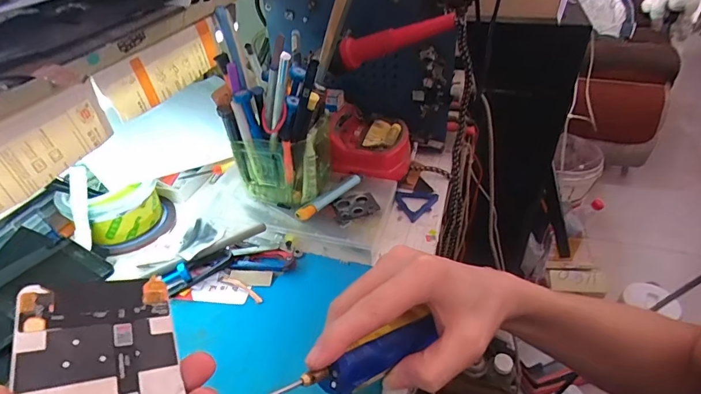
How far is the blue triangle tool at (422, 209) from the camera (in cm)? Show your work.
Edge pixels: (394, 199), (438, 199)
Physical span across the line of sight ≈ 5.0 cm
Apparent span = 438 − 394 = 44 px
Focal length ≈ 420 px
Depth = focal length × physical span ÷ apparent span = 420 × 5.0 ÷ 44 = 47.7 cm
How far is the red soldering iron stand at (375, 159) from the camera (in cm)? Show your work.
Edge pixels: (330, 143), (411, 143)
Physical span across the line of sight ≈ 9.7 cm
Apparent span = 411 − 330 = 81 px
Depth = focal length × physical span ÷ apparent span = 420 × 9.7 ÷ 81 = 50.3 cm
